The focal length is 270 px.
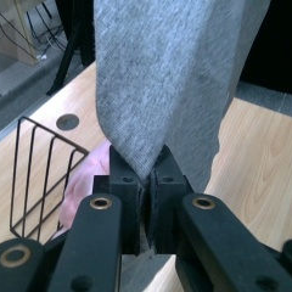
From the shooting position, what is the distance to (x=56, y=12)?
82.20 inches

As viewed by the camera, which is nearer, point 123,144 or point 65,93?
point 123,144

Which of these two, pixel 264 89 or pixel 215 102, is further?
pixel 264 89

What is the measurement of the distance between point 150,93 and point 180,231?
43mm

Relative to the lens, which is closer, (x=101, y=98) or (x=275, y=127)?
(x=101, y=98)

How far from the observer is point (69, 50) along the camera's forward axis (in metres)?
1.423

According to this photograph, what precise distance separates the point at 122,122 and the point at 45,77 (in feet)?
5.481

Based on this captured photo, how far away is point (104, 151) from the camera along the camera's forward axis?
265mm

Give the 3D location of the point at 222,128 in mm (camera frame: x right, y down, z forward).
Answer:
(148, -35, 549)

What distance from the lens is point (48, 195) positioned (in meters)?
0.434

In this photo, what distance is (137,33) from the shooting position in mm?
80

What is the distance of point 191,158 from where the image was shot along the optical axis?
16.4 cm

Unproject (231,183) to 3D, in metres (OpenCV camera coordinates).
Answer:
(0.142, 0.063, 0.469)

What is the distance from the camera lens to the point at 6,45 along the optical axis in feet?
5.332

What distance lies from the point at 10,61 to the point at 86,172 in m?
1.755

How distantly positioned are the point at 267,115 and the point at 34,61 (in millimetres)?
1520

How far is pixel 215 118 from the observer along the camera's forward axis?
0.154m
